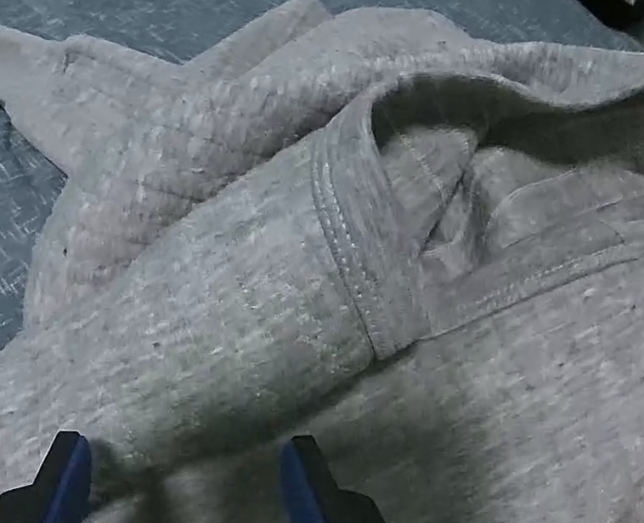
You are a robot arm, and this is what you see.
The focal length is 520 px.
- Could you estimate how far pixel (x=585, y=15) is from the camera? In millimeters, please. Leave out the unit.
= 428
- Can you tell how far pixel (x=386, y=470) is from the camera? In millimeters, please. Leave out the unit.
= 132
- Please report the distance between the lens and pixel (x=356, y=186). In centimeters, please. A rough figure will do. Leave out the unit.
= 13
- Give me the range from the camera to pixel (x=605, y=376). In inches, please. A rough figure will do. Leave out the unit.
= 6
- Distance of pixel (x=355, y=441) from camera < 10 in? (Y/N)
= Y
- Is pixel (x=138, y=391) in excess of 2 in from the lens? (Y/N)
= Y
